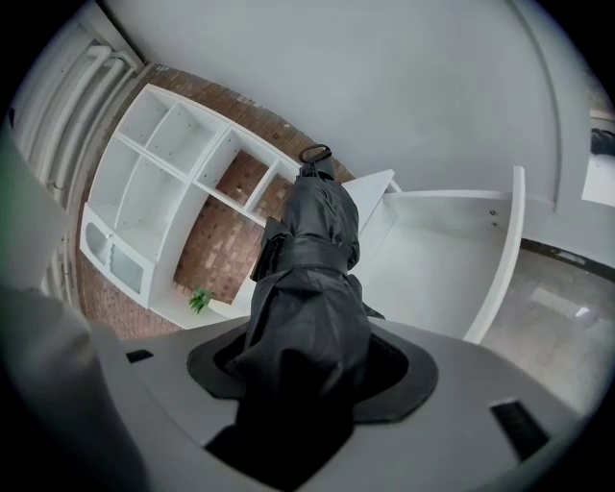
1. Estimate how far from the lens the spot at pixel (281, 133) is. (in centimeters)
78 cm.
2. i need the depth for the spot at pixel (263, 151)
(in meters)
Approximately 0.55 m.
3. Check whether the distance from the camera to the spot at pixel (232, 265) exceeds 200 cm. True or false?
false
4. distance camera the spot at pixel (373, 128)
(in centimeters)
The camera is 51 cm from the spot at pixel (373, 128).
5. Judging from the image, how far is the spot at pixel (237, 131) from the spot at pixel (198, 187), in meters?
That's roughly 0.31 m.
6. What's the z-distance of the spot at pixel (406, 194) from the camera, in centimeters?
28 cm, roughly.
